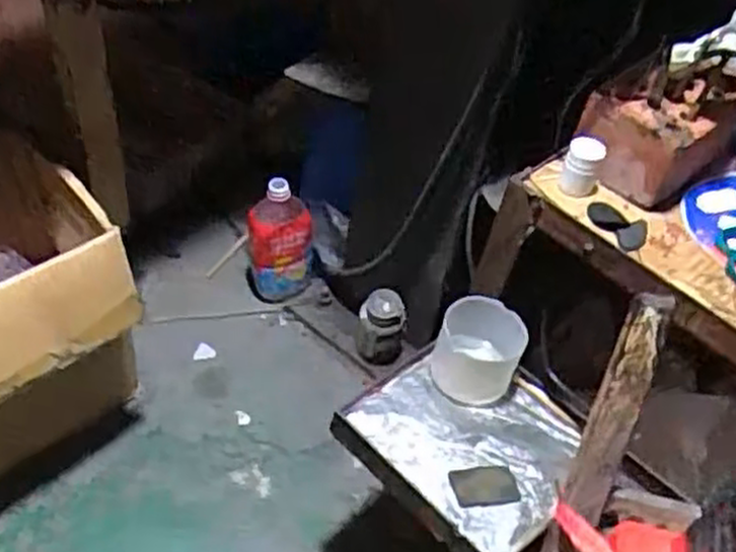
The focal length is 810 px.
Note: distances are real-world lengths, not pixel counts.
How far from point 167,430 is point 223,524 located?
0.154 metres

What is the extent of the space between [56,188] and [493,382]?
1.784 ft

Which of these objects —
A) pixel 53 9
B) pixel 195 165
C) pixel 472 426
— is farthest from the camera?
pixel 195 165

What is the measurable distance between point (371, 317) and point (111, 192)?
41.6 cm

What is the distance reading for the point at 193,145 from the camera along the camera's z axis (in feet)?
4.401

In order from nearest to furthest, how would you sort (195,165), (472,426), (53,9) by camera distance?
(472,426), (53,9), (195,165)

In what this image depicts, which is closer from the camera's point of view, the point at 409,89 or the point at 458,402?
the point at 458,402

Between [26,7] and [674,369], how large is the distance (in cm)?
148.0

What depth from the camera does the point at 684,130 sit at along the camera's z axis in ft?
2.447

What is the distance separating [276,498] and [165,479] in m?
0.148

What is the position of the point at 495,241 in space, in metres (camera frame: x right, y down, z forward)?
(0.135, -0.037, 0.863)

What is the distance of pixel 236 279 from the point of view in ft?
4.150

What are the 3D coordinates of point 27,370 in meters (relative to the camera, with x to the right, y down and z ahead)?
(-0.350, 0.097, 0.828)

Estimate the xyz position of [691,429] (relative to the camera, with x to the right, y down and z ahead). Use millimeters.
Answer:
(363, 173, 907)

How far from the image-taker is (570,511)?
712 millimetres

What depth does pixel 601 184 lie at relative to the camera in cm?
78.7

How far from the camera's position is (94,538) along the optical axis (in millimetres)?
987

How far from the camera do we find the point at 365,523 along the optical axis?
100.7cm

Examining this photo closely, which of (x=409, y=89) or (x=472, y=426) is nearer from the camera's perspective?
(x=472, y=426)

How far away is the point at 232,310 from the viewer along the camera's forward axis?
1237mm

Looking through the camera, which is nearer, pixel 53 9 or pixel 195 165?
pixel 53 9

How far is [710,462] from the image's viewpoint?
87.5 centimetres

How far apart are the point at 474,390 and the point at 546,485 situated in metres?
0.124
